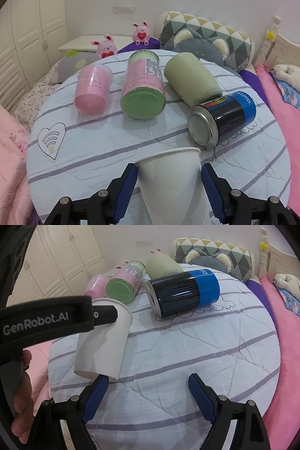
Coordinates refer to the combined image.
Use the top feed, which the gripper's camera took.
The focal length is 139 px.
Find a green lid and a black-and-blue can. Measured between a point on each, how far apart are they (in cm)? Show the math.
Green lid: pixel (144, 86), depth ≈ 16.8 cm
Black-and-blue can: pixel (220, 119), depth ≈ 16.2 cm
Gap across the image ≈ 10.4 cm
Depth gap = 16.8 - 16.2 = 0.6 cm
Total distance = sqrt(gap across the image^2 + depth gap^2) = sqrt(10.4^2 + 0.6^2) = 10.4 cm
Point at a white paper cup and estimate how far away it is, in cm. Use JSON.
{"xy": [174, 196], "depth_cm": 9.8}
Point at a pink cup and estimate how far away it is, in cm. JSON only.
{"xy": [92, 90], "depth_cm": 17.6}
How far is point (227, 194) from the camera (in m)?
0.072
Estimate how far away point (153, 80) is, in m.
0.181
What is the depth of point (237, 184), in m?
0.169
